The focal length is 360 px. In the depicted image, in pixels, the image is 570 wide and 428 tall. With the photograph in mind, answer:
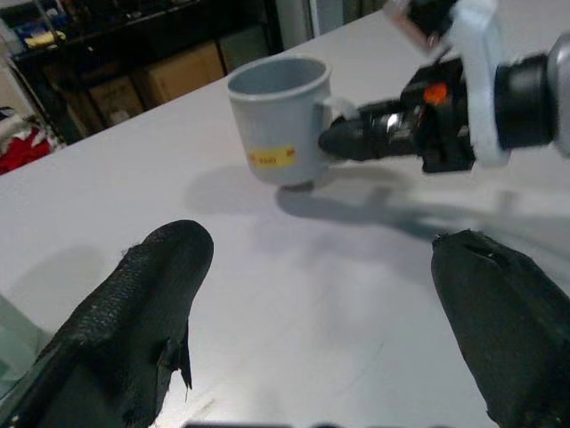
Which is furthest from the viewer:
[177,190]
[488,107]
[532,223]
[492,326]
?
[177,190]

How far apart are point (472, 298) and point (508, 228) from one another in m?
0.20

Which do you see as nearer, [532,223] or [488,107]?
[488,107]

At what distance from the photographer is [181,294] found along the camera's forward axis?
0.08 m

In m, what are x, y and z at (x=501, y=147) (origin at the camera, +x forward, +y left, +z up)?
(0.192, -0.113, 0.035)

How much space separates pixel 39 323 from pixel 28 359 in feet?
0.14

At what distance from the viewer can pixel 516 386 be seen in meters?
0.07

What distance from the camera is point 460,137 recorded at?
0.20 metres

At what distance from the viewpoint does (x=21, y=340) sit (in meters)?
0.23

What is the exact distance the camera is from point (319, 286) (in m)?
0.24

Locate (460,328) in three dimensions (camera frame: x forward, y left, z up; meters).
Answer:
(0.088, -0.042, -0.028)

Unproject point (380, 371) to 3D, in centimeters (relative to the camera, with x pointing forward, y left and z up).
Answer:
(19.2, -4.9, -8.3)

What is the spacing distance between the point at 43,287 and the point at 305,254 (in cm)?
21.2

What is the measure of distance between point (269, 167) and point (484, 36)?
0.16m

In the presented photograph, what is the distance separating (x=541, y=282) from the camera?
67 mm

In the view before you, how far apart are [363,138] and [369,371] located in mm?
137

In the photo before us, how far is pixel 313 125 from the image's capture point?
25.9 centimetres

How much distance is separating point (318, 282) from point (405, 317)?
0.06m

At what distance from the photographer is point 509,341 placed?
2.79 inches

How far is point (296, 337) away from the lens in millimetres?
218

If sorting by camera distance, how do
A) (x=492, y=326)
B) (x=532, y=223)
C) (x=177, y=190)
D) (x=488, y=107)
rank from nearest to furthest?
(x=492, y=326), (x=488, y=107), (x=532, y=223), (x=177, y=190)

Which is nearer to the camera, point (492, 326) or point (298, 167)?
point (492, 326)
